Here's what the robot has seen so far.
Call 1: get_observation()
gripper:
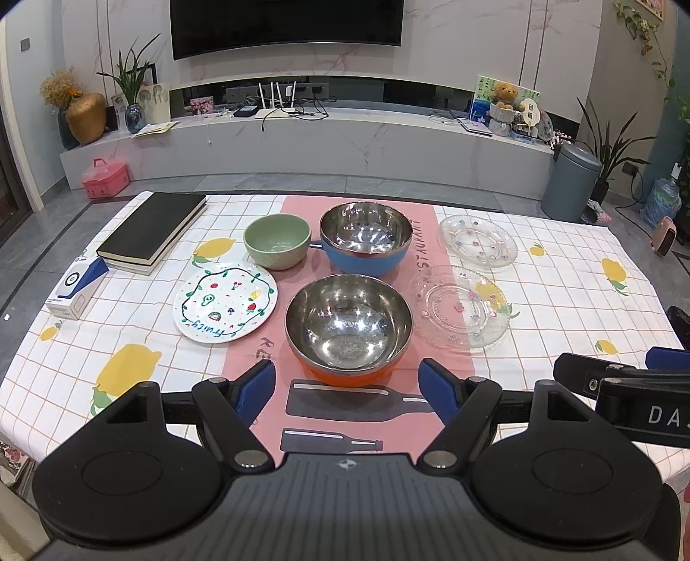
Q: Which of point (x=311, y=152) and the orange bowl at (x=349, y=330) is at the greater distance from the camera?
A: Point (x=311, y=152)
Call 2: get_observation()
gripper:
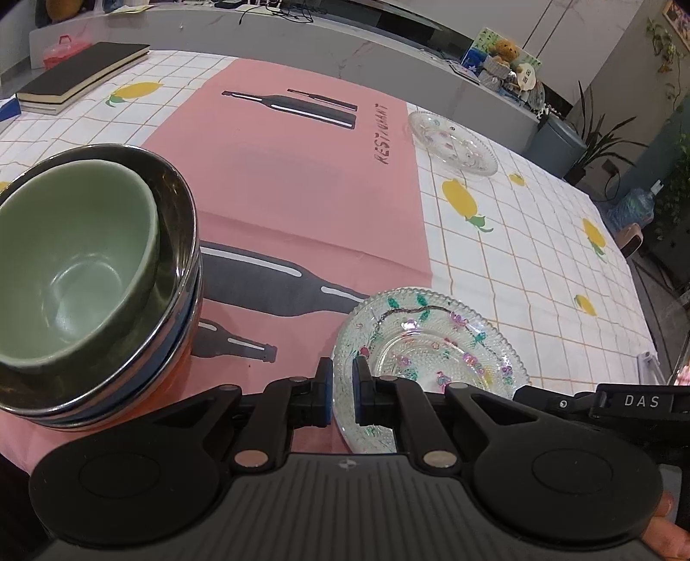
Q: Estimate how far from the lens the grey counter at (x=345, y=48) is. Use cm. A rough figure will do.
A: 112 cm
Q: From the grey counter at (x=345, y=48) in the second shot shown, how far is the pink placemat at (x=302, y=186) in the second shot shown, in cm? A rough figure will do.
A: 128 cm
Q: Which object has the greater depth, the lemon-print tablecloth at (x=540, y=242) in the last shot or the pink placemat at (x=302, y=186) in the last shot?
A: The lemon-print tablecloth
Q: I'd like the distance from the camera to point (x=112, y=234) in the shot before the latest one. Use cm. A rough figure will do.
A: 48 cm
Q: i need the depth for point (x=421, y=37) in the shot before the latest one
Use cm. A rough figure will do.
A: 122 cm
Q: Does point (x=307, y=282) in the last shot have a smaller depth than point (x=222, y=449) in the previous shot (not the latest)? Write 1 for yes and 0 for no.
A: 0
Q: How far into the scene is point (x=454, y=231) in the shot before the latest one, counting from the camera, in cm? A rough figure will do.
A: 55 cm
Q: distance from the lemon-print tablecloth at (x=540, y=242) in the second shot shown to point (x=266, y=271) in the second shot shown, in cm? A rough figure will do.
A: 35 cm
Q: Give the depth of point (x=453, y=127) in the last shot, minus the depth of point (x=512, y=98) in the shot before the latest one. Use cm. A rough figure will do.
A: -85 cm
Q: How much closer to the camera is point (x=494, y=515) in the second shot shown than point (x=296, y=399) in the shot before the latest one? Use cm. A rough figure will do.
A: 28 cm
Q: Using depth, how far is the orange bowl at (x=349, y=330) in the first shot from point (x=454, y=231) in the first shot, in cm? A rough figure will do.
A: 31 cm
